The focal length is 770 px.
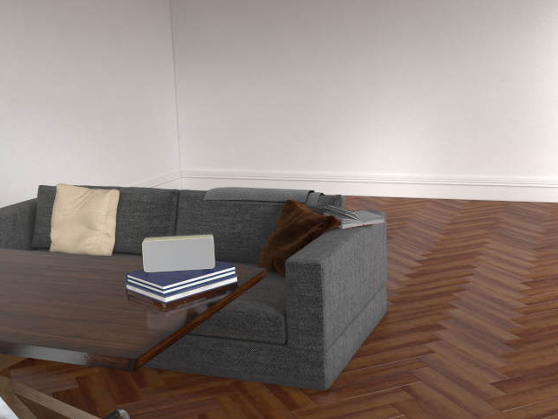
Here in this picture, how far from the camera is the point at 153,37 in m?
8.81

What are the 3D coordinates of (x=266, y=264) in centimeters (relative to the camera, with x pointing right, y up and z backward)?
(-7, -32, -445)

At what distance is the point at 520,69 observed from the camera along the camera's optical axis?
7829mm

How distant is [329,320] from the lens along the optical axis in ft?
12.4

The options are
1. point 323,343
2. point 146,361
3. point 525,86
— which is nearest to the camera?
point 146,361

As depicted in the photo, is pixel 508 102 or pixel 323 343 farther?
pixel 508 102

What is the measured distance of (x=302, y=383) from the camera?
382 centimetres

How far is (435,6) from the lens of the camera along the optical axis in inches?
315

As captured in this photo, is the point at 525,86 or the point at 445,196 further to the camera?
the point at 445,196

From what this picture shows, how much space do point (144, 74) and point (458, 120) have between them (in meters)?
3.50

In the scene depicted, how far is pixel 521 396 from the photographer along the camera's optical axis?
364 centimetres

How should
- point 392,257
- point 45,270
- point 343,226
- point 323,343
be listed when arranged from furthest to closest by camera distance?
point 392,257, point 343,226, point 323,343, point 45,270

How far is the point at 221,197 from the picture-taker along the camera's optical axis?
190 inches

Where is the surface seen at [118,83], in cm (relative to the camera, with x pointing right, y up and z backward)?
(-172, 134, -821)

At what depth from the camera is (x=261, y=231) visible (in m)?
4.68

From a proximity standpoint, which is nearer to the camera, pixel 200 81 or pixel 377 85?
pixel 377 85

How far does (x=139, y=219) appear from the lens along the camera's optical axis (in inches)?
197

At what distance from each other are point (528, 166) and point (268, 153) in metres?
2.91

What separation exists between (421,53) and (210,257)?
18.9ft

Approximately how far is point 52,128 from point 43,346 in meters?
5.15

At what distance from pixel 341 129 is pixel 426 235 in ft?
7.43

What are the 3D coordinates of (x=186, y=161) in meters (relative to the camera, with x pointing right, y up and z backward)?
(-1.14, 0.59, -9.49)

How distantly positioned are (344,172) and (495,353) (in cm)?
476
